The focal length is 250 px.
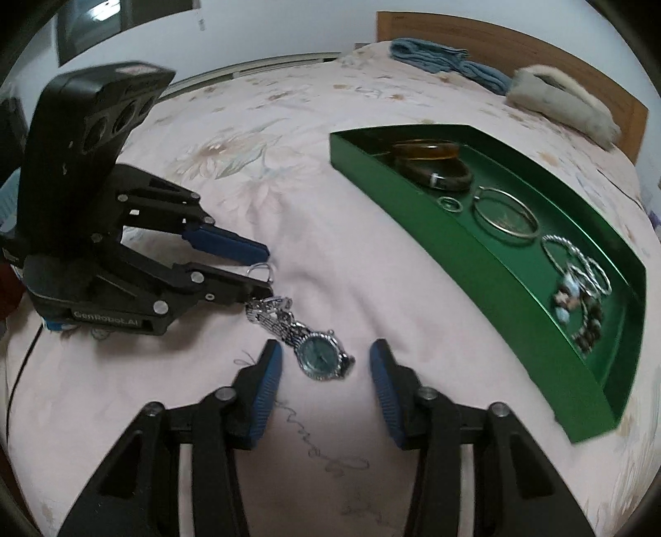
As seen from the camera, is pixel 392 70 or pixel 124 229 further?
pixel 392 70

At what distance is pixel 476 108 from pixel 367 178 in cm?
64.3

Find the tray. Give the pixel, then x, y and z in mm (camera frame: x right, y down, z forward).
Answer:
(455, 232), at (69, -25, 123)

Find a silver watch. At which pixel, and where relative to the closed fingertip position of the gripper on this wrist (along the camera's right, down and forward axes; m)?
[313, 349], offset (-0.007, -0.004, -0.017)

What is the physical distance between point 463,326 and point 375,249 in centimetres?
6.9

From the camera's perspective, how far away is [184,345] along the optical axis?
0.12m

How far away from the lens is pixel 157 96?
0.292 feet

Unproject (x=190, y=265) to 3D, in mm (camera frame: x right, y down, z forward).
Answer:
(-70, -7, 116)

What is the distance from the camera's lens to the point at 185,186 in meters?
0.22

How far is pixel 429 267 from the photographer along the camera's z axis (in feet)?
0.46

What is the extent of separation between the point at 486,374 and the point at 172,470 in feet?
0.44

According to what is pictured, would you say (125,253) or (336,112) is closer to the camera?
(125,253)

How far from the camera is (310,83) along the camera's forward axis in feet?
2.06

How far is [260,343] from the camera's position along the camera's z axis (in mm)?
117

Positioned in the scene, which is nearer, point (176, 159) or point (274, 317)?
point (274, 317)

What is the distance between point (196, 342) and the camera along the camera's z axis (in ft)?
0.39

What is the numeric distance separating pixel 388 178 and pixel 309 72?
1.16 m

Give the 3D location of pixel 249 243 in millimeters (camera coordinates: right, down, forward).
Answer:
(-47, -21, 149)

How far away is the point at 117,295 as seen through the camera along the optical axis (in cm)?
8.3
